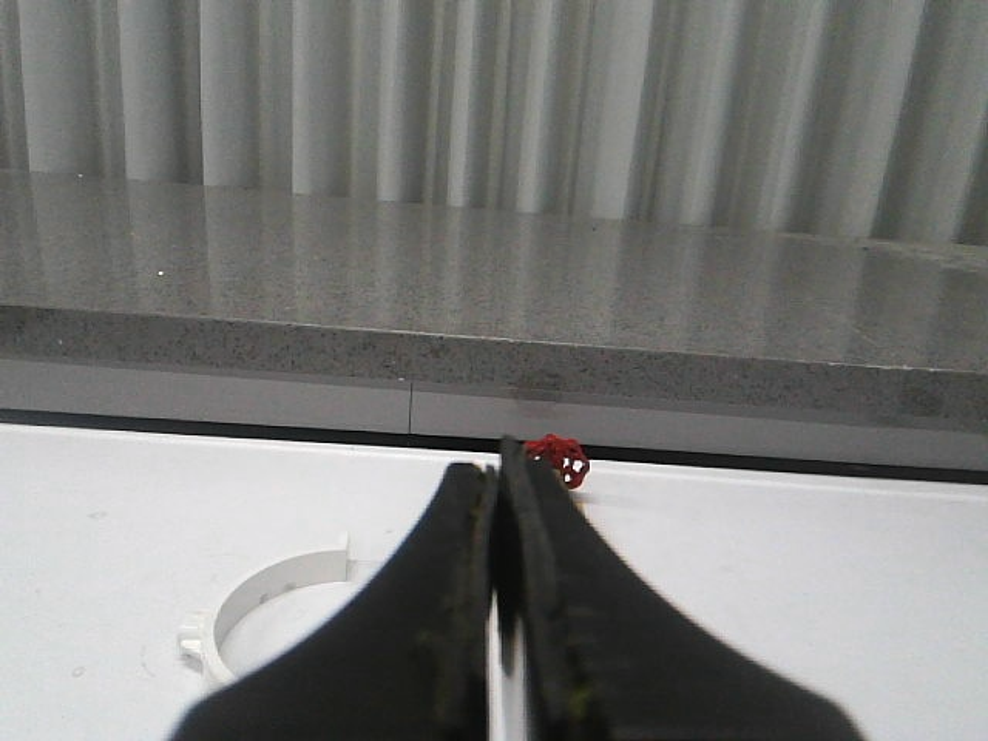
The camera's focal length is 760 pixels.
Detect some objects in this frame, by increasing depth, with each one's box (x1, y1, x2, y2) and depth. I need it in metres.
- white plastic ring: [178, 533, 349, 687], 0.363 m
- red object: [525, 434, 590, 489], 0.526 m

